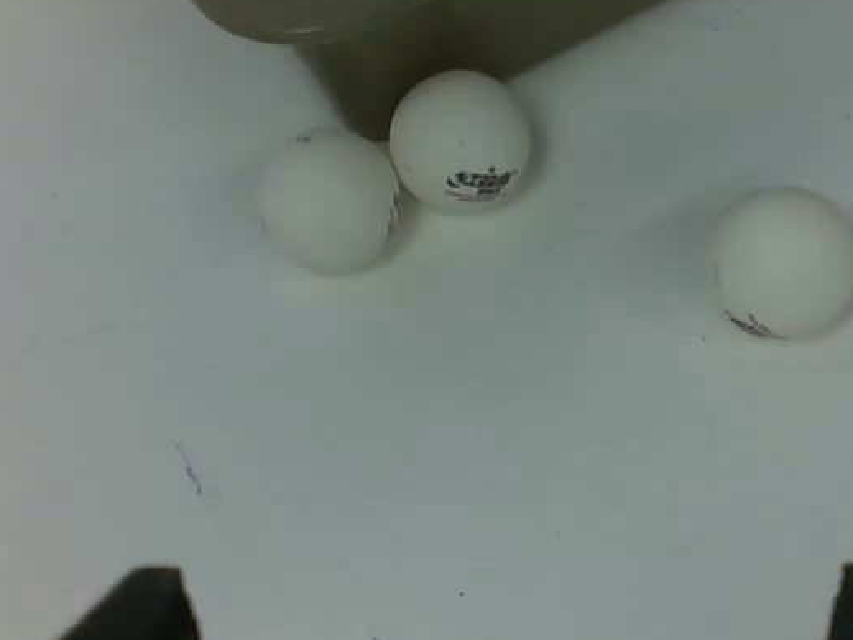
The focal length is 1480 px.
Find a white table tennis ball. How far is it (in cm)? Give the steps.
Location: (786, 250)
Endpoints: (786, 188), (786, 338)
Size in pixels = 338 - 188 = 150 px
Actual size: about 3.8 cm
Distance = focal length * actual size / size in pixels = 1480 * 3.8 / 150 = 37.5 cm
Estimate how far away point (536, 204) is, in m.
0.427
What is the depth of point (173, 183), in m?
0.444
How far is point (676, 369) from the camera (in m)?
0.394
